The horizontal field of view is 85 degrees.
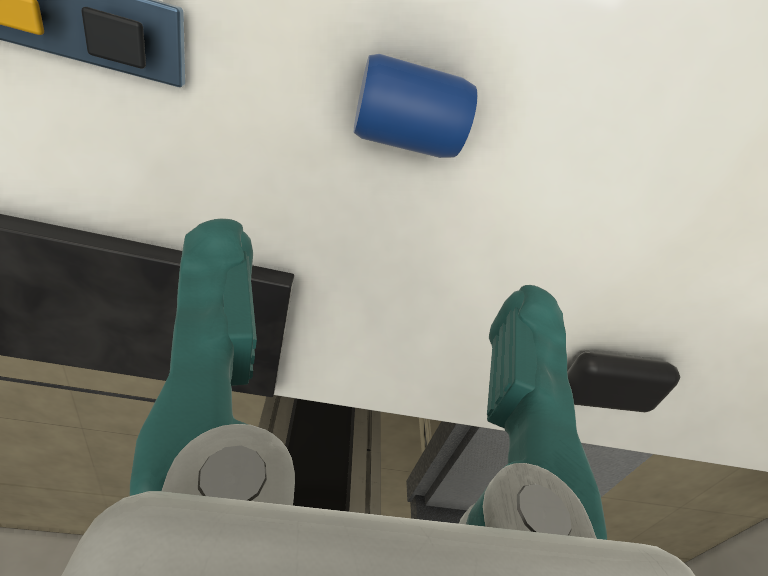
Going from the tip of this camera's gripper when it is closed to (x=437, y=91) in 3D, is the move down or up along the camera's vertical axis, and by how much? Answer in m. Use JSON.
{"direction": "up", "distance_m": 0.100}

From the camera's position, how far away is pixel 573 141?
0.268 metres

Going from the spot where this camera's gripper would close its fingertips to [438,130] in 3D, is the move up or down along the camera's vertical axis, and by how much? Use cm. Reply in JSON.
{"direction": "up", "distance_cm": 8.2}

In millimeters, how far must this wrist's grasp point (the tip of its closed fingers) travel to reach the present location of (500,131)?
187

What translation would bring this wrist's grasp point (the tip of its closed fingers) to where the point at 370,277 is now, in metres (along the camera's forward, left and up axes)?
(0.210, 0.010, 0.007)

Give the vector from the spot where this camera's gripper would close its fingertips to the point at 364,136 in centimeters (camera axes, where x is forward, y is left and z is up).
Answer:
(10.7, 1.0, 8.2)

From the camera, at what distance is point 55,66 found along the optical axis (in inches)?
9.42

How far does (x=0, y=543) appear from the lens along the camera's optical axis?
2282mm

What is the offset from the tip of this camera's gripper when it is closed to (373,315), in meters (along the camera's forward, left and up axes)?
(0.235, 0.008, -0.025)

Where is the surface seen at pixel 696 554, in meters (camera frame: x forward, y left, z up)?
(2.654, -1.996, -1.702)

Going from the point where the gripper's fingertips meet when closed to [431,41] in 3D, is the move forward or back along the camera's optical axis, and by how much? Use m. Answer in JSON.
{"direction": "forward", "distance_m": 0.110}

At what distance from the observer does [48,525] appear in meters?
2.336

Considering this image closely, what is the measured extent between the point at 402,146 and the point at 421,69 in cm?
4.0

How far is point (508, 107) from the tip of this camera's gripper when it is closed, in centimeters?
18.8

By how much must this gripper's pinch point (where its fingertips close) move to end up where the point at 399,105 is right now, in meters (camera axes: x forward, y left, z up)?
(0.090, -0.009, 0.092)

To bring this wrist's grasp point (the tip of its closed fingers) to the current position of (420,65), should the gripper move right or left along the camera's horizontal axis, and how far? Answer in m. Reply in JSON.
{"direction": "right", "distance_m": 0.021}

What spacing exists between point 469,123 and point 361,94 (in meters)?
0.061

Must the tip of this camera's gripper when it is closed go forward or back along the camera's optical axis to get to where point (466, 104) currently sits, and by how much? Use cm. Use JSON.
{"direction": "forward", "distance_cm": 9.6}

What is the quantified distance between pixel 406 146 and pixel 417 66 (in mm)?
40

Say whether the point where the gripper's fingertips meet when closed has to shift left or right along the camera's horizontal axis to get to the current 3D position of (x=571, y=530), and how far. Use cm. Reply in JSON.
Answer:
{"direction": "right", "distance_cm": 3.1}
